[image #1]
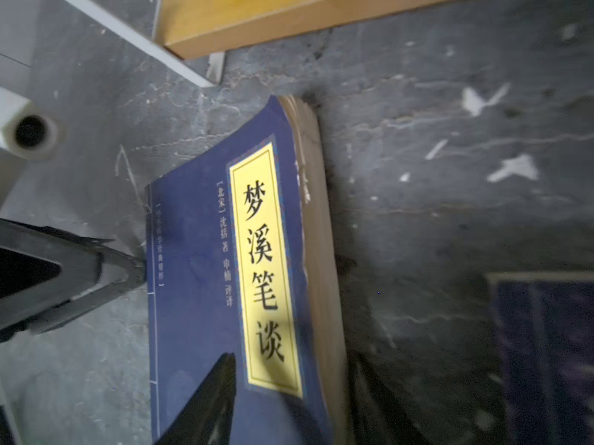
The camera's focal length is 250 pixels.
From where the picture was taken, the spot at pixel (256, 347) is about 10.3 centimetres away.
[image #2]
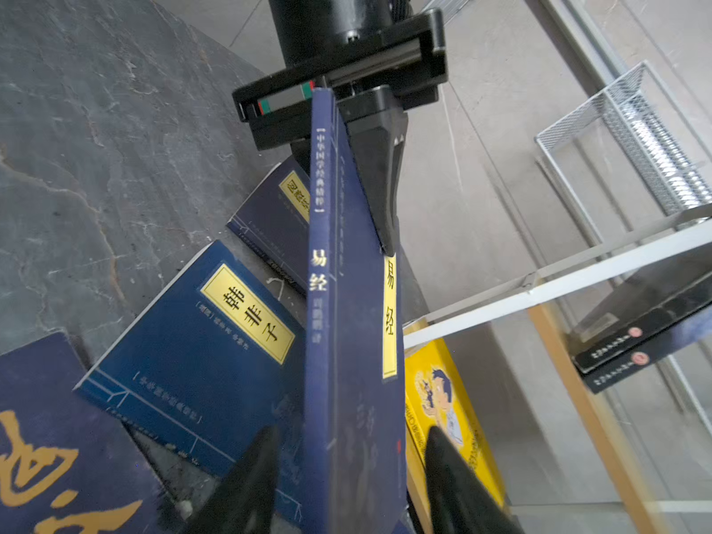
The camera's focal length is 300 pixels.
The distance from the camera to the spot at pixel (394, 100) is 13.7 centimetres.
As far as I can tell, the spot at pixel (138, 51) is 30.4 centimetres from the camera.
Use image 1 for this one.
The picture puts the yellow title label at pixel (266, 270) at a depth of 10.2 centimetres.
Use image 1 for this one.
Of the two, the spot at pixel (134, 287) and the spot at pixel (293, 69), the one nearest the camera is the spot at pixel (293, 69).
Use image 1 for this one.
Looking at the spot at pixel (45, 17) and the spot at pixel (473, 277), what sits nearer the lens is the spot at pixel (473, 277).
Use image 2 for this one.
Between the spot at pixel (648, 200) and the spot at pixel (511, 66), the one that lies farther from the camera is the spot at pixel (511, 66).
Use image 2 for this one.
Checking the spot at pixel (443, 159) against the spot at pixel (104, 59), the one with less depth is the spot at pixel (104, 59).
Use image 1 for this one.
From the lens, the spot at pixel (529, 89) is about 7.8 centimetres away.
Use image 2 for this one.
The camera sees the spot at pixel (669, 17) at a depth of 45.1 centimetres.
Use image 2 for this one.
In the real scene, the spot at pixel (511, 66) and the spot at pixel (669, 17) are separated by 20.4 centimetres, point to point.
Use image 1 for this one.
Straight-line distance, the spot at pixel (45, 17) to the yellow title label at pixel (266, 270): 51.3 centimetres.
